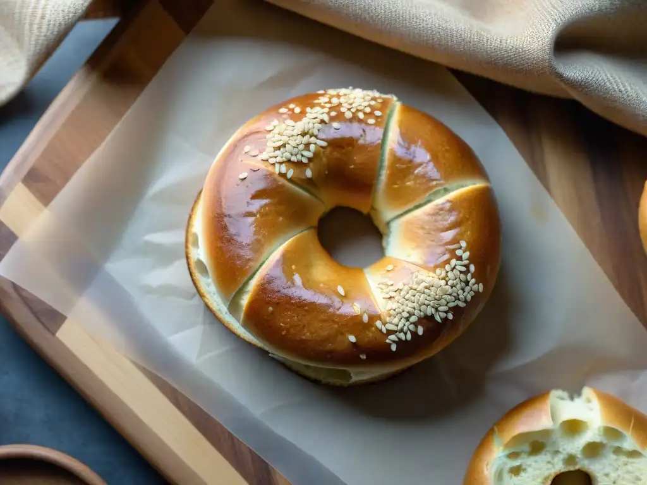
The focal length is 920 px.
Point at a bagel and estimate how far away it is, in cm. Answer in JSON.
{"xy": [289, 253], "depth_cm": 31.2}
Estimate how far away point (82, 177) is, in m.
0.336
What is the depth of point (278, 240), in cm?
31.4
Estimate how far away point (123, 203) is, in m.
0.340
